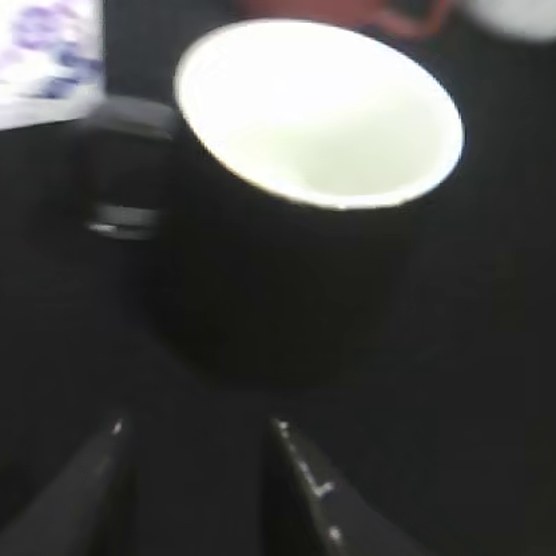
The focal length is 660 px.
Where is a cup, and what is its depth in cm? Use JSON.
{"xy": [246, 251], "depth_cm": 18.2}
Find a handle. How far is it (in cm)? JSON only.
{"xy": [394, 23], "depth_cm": 36.6}
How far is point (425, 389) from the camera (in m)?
0.230
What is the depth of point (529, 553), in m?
0.200
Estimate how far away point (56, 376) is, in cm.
22.2
